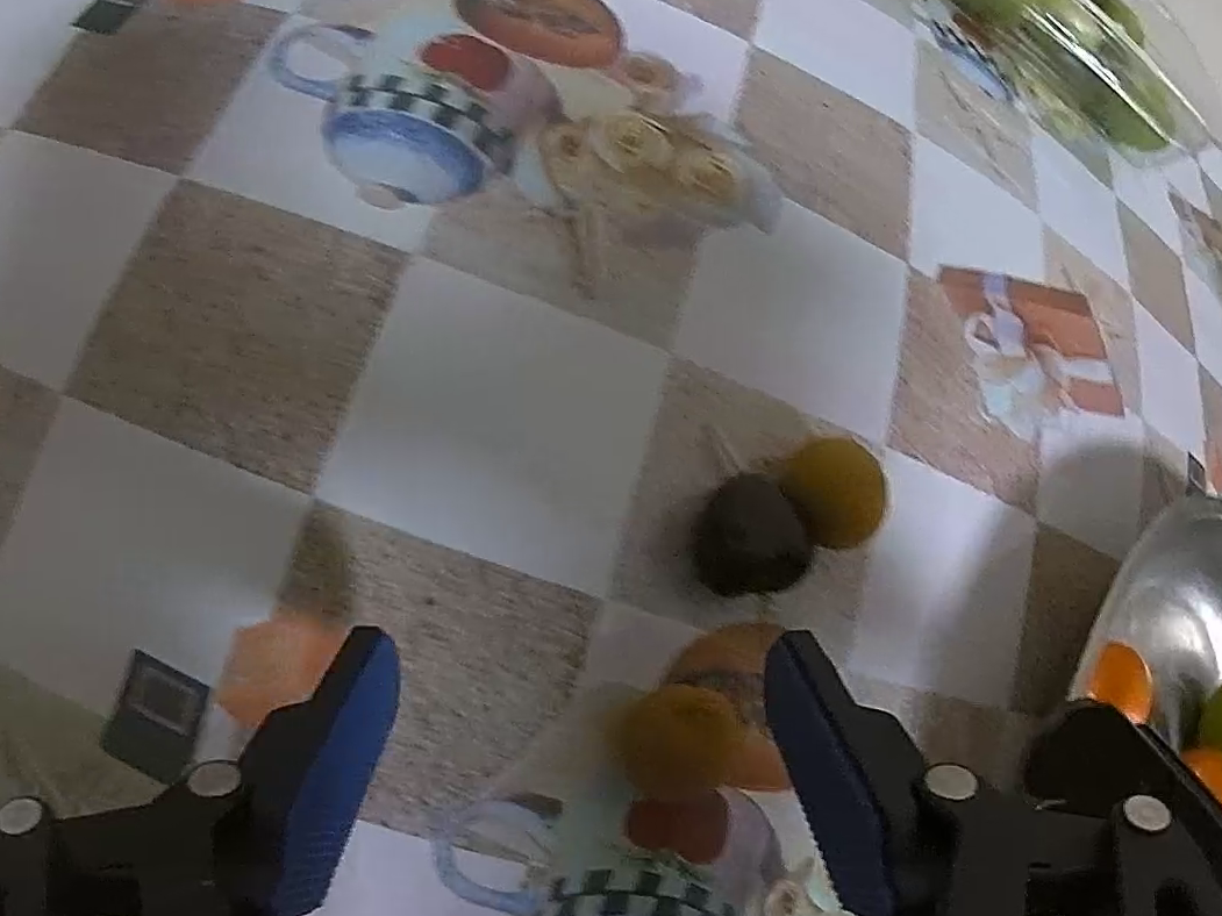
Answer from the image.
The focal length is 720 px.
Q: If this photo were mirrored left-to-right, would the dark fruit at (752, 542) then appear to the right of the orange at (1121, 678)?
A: Yes.
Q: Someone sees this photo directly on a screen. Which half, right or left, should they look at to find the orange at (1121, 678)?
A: Right.
